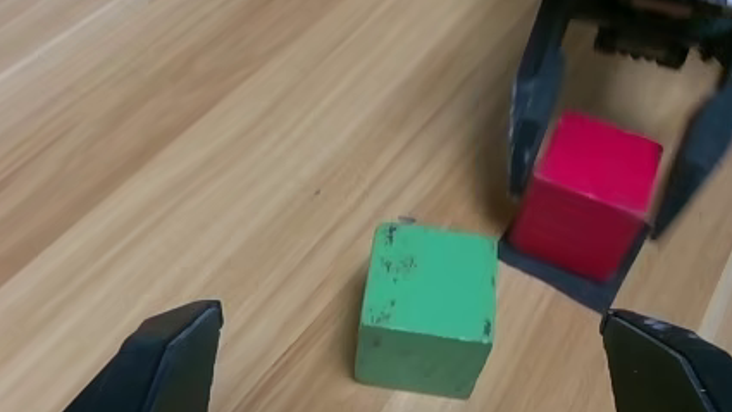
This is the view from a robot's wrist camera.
Which horizontal direction in the image must a gripper holding the green block at (428, 311) go to deliver it to the red block at (588, 192), right or left?
right
If the green block at (428, 311) and the red block at (588, 192) were accidentally swapped, on which side of the red block at (588, 192) would the green block at (428, 311) then be, right or left?
right
